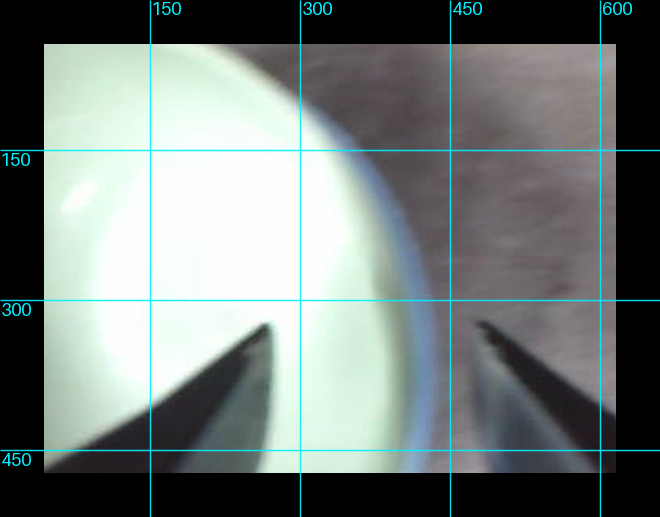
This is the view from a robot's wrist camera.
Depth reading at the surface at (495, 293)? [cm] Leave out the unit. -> 19.1
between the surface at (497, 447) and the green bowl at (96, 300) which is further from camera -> green bowl at (96, 300)
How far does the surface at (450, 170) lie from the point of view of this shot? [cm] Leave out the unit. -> 19.7
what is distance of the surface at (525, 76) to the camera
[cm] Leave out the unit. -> 19.1
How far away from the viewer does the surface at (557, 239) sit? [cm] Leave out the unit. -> 18.7
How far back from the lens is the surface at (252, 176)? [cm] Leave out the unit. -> 18.9
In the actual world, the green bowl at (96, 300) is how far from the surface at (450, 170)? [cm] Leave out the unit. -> 10.6
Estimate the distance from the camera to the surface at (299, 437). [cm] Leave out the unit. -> 18.7
